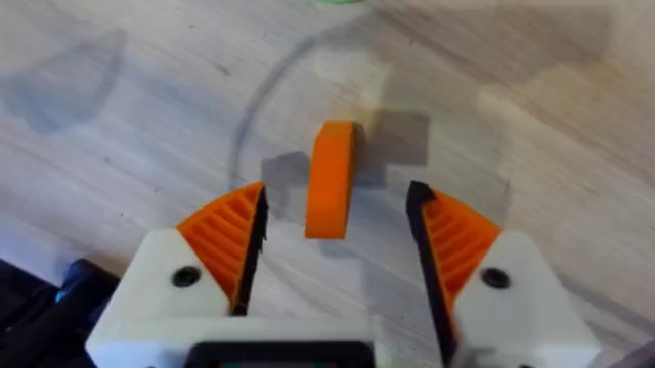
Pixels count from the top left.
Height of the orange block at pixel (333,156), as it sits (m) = 0.087
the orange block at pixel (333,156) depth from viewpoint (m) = 0.194
